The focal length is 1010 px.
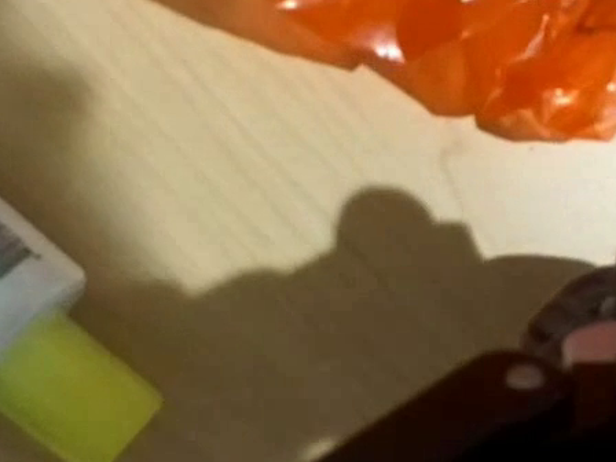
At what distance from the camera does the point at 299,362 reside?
236mm

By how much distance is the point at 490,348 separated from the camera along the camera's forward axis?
23.5 cm

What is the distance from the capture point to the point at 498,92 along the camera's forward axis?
0.21m

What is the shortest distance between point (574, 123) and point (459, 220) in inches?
1.44

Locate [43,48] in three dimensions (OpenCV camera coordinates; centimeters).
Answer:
(-5.5, -3.9, 23.0)

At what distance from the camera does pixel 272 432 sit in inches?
9.35

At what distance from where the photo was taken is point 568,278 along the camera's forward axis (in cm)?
23.4

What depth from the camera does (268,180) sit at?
0.23 meters

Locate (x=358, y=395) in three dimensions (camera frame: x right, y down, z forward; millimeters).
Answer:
(12, 38, 237)

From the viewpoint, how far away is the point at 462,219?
0.763ft

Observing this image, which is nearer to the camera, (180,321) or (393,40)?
(393,40)

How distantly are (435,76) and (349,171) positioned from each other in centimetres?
3.1

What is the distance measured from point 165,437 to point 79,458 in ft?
0.08

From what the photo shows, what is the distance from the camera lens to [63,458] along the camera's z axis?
0.718 ft

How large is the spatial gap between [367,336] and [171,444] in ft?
0.16

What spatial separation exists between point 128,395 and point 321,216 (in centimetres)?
5.6

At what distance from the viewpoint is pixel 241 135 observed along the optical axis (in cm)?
23.1

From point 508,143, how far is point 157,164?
0.08 metres

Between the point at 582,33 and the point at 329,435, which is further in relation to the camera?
the point at 329,435

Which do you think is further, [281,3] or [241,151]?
[241,151]

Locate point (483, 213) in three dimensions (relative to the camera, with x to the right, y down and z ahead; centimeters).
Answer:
(4.1, -0.4, 23.2)
